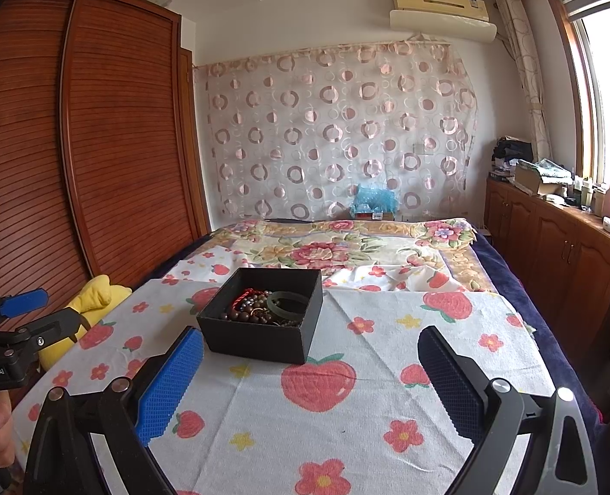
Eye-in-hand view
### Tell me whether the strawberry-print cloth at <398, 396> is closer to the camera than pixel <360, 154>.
yes

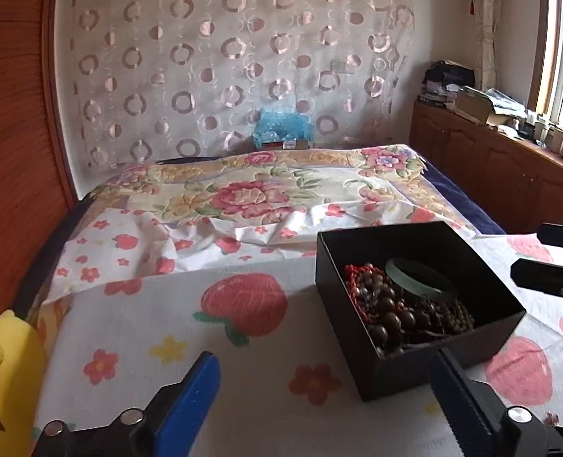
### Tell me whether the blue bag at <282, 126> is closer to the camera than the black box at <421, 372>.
no

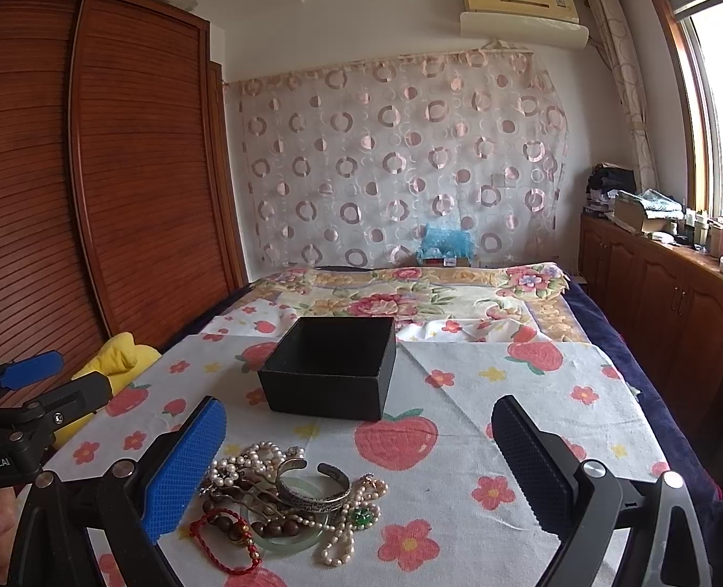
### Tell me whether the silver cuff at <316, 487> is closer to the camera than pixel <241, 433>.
yes

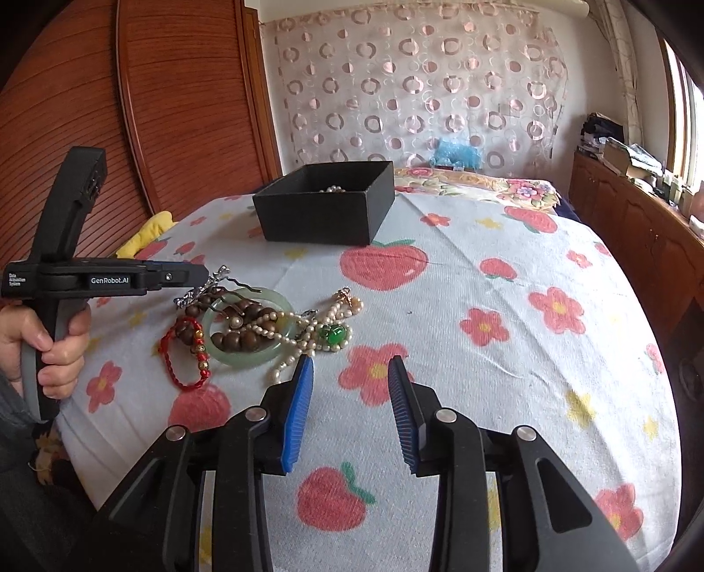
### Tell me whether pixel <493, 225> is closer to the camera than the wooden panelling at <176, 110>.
yes

